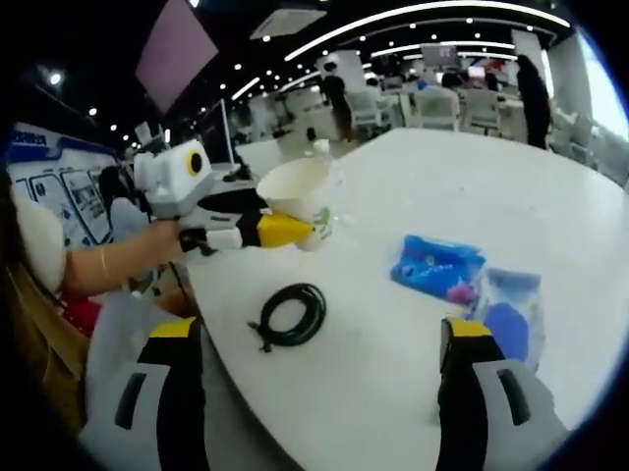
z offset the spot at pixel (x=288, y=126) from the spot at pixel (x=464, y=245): 424 cm
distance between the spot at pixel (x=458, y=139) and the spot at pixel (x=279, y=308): 91 cm
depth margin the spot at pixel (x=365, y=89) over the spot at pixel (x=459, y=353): 224 cm
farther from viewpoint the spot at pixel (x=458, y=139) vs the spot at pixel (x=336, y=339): The spot at pixel (x=458, y=139)
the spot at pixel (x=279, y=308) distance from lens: 31 cm
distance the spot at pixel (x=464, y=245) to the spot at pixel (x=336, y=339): 25 cm
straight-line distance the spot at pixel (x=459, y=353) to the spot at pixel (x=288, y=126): 522 cm
